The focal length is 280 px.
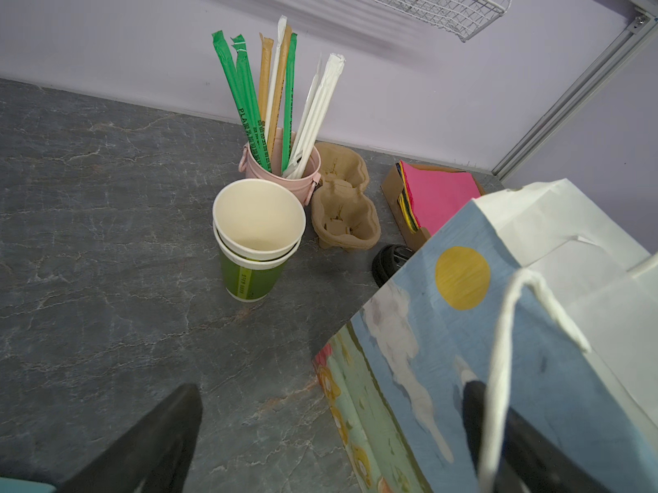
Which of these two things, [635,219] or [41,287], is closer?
[41,287]

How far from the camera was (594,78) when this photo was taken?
615 mm

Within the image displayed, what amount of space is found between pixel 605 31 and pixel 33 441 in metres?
1.037

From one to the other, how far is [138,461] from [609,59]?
932 mm

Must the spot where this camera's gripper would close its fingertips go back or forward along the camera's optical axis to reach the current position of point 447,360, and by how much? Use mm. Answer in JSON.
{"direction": "forward", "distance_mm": 71}

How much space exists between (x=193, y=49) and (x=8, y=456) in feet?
1.720

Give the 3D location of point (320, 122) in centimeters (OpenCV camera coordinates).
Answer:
(-1.0, -15.2, 36.0)

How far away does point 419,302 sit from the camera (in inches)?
6.90

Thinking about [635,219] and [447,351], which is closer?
[447,351]

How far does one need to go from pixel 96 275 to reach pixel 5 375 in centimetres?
10.3

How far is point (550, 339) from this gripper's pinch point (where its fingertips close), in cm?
9.7

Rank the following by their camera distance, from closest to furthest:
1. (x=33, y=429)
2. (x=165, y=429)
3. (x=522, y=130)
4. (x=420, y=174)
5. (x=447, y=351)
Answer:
(x=165, y=429)
(x=447, y=351)
(x=33, y=429)
(x=420, y=174)
(x=522, y=130)

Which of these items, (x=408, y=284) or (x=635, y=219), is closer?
(x=408, y=284)

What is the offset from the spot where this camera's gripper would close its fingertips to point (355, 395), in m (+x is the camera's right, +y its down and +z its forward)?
(0.027, 0.081, 0.169)

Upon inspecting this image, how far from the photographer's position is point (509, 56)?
56.9 cm

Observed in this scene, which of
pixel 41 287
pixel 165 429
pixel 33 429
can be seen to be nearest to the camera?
pixel 165 429

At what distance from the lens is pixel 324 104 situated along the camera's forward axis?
1.159 feet

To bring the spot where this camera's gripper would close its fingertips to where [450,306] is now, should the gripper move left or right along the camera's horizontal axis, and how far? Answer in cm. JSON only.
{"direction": "right", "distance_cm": 7.0}

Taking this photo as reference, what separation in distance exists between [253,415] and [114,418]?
0.123 meters

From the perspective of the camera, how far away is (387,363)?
0.215 meters

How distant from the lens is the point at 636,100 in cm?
57.0

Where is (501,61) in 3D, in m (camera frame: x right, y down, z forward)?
(0.356, -0.360, 0.574)

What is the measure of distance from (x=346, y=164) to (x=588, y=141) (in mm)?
583

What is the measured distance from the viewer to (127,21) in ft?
1.361

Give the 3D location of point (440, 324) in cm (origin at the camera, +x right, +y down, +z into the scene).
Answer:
(6.6, 4.3, 16.5)

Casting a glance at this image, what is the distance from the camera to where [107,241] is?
13.06 inches

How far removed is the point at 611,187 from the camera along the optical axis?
60.2cm
